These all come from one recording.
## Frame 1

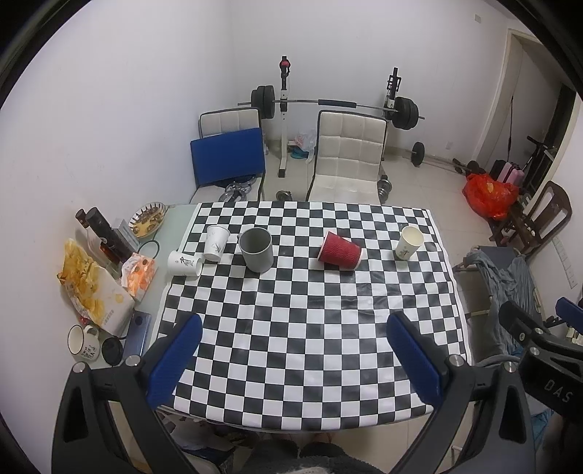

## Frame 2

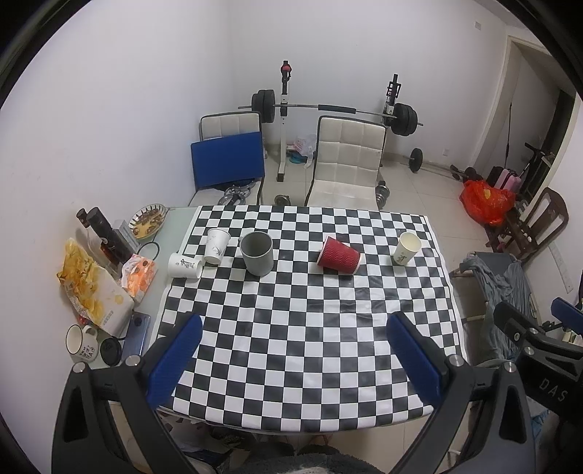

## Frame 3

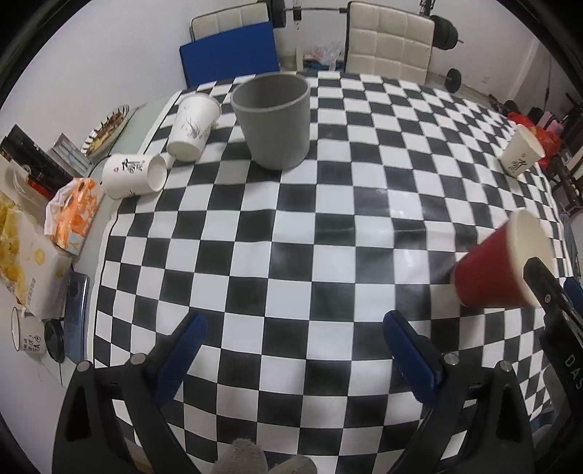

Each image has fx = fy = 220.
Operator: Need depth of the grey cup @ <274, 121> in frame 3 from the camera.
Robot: 19.9 centimetres
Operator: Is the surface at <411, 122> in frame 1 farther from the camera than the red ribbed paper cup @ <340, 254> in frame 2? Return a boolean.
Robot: true
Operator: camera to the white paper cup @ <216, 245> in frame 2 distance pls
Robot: 64.0 centimetres
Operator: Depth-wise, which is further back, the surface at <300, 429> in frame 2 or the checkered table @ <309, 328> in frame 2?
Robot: the checkered table @ <309, 328> in frame 2
